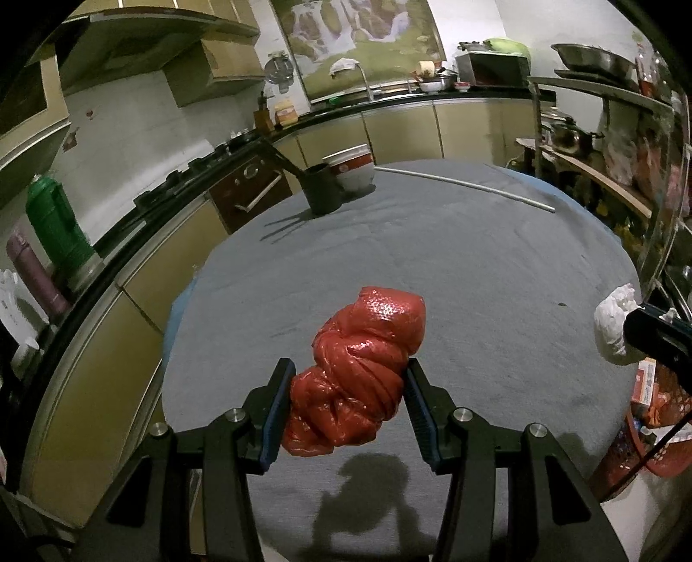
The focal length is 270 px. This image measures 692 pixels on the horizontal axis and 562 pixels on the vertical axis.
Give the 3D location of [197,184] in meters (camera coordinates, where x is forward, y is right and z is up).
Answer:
(0.663, -0.452, 0.340)

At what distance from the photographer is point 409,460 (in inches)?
7.40

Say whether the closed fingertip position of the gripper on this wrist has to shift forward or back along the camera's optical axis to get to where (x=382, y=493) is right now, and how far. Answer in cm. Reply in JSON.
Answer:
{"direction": "forward", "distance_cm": 4.2}

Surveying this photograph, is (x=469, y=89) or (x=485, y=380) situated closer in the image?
(x=485, y=380)

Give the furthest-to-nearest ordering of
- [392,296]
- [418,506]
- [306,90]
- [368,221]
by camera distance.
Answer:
[306,90] → [368,221] → [418,506] → [392,296]

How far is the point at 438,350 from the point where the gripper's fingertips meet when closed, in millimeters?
162

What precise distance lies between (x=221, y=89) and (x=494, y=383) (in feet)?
6.667

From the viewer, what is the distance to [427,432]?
73 mm

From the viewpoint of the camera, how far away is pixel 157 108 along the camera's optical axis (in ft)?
3.034

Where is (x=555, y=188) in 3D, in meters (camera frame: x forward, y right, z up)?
(0.418, 0.470, 0.242)

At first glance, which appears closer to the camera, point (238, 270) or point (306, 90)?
point (238, 270)

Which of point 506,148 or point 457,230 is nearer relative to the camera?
point 457,230

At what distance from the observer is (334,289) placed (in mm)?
375

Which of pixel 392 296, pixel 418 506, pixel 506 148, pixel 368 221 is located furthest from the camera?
pixel 506 148

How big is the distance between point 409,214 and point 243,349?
370mm

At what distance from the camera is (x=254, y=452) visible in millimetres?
64

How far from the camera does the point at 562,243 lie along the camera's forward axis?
30.5 centimetres

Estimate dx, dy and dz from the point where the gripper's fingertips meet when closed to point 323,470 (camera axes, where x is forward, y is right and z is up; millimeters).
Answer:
(70, -20, -121)

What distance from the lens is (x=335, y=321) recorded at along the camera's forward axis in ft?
0.371

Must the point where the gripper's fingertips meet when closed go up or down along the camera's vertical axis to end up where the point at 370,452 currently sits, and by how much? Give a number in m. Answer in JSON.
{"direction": "down", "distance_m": 0.102}

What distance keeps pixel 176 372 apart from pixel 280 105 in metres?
2.111

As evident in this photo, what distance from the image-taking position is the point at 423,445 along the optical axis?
7.5cm

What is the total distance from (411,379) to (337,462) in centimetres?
16.2

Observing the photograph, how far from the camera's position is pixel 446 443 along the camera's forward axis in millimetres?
66

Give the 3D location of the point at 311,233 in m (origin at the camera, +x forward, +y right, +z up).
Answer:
(0.524, -0.071, 0.127)

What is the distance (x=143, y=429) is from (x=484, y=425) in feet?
2.171

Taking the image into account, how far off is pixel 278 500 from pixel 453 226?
450 mm
